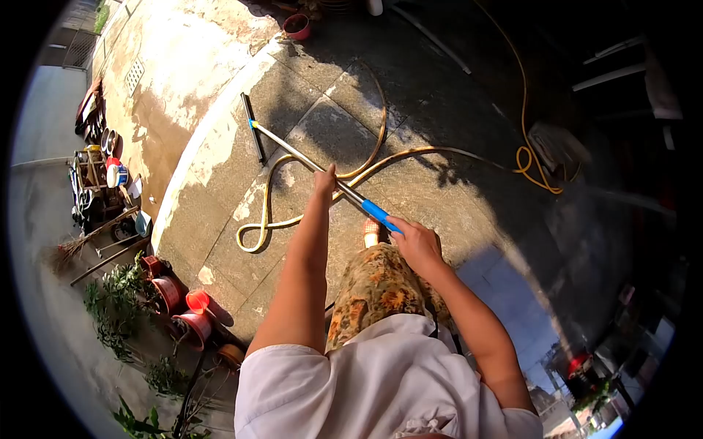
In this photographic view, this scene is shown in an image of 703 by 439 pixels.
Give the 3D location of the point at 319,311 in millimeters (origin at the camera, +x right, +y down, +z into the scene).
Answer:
(-50, 156, 311)

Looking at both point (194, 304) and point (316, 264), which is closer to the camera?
point (316, 264)

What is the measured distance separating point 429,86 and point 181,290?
8.120 feet

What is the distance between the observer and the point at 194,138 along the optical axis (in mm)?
1363

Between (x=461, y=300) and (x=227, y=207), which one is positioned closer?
(x=461, y=300)

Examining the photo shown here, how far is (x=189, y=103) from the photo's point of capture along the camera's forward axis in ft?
4.520

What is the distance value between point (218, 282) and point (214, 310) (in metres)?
0.336

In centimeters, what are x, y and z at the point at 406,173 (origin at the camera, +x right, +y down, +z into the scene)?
(30.1, -18.9, 122.5)

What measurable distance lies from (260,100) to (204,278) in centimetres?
144.1

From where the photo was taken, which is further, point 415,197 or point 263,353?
point 415,197

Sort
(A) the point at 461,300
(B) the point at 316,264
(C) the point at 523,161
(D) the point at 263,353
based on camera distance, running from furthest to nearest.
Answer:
(C) the point at 523,161 > (B) the point at 316,264 > (A) the point at 461,300 > (D) the point at 263,353

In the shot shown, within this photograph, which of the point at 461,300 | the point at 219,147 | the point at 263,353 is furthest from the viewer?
the point at 219,147

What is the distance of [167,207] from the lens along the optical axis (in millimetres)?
1478

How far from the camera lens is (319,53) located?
1.130 m

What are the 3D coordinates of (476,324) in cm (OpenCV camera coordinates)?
(21.7, 20.5, 31.1)

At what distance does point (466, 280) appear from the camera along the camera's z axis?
133.3cm

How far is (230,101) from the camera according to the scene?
125.7cm

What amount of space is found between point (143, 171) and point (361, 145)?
2.275 metres

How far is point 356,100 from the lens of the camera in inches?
46.07

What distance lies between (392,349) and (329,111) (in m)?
1.210

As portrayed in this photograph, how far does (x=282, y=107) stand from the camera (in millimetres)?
1222

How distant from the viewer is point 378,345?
28.1 cm

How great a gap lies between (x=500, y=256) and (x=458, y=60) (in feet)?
4.269
